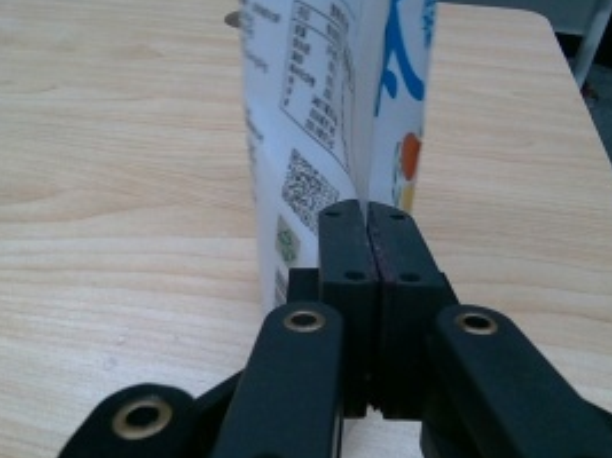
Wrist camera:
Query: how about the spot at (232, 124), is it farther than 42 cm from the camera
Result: No
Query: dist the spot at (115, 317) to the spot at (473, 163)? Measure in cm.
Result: 19.0
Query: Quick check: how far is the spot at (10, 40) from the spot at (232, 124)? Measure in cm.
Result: 22.0
